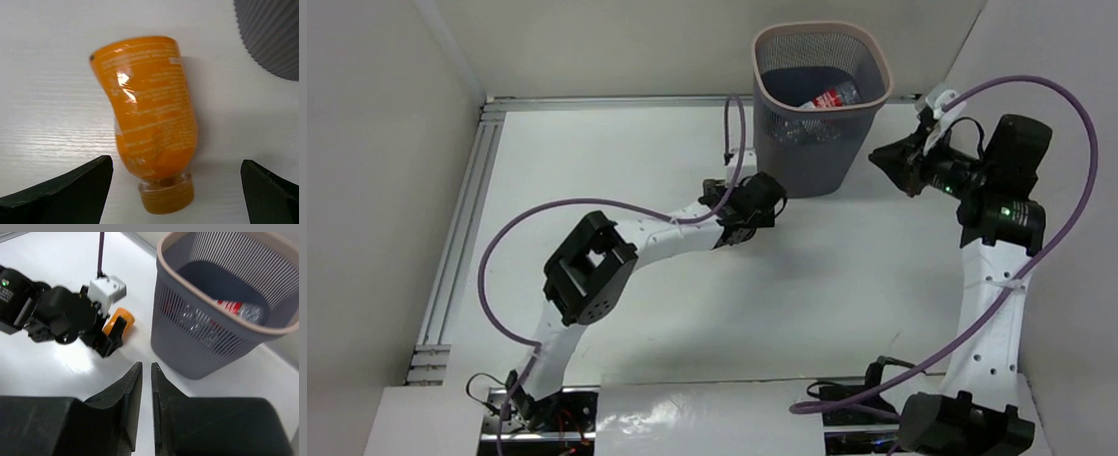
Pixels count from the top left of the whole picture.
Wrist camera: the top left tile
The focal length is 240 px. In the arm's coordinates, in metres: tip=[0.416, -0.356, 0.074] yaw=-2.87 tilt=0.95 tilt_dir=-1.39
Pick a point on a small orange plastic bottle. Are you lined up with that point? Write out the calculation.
Small orange plastic bottle: at (152, 111)
Spot straight below the gripper: (174, 164)
Offset right in the image ≈ -0.015 m
Offset up in the image ≈ 0.032 m
Image right, in the arm's axes = (cos(yaw), sin(yaw)) = (cos(-2.87), sin(-2.87)) = (-0.963, -0.268)
Image up, in the arm's axes = (-sin(yaw), cos(yaw)) = (0.268, -0.963)
Move = offset right × image right + offset up × image up = -0.015 × (-0.963, -0.268) + 0.032 × (0.268, -0.963) = (0.023, -0.027) m
Target = tip + move = (0.416, -0.356) + (0.023, -0.027) = (0.439, -0.383) m
Distance to move = √(0.023² + (-0.027)²) = 0.035 m
Lined up (within 0.02 m)? 0.035 ≥ 0.02, so no
